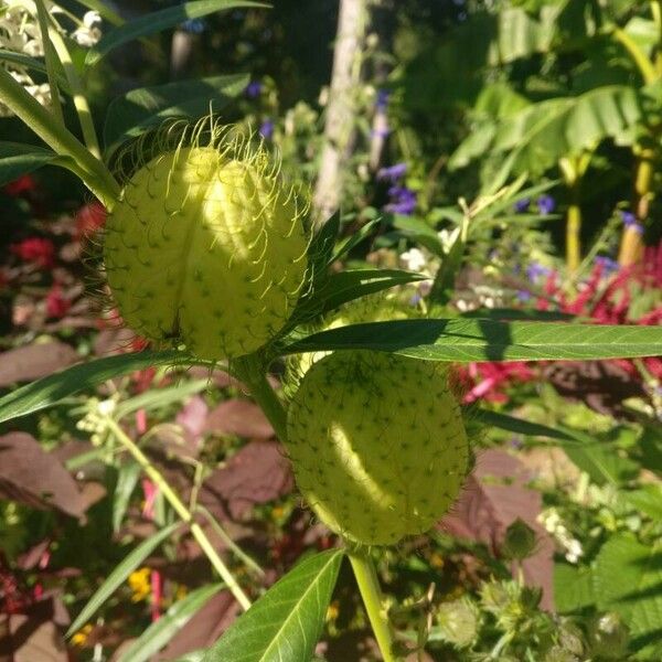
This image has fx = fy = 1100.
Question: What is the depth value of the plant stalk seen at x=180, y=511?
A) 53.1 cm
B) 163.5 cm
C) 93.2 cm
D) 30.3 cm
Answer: A) 53.1 cm

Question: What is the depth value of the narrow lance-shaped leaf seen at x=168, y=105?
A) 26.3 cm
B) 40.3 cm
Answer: B) 40.3 cm

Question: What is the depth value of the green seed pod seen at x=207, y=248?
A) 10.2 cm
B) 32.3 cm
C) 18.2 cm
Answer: B) 32.3 cm

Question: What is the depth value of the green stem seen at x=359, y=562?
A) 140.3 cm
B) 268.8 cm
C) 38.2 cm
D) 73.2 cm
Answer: C) 38.2 cm

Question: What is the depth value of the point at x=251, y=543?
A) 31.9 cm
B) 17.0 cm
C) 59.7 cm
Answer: C) 59.7 cm

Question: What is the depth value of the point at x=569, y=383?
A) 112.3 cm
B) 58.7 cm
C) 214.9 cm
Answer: B) 58.7 cm

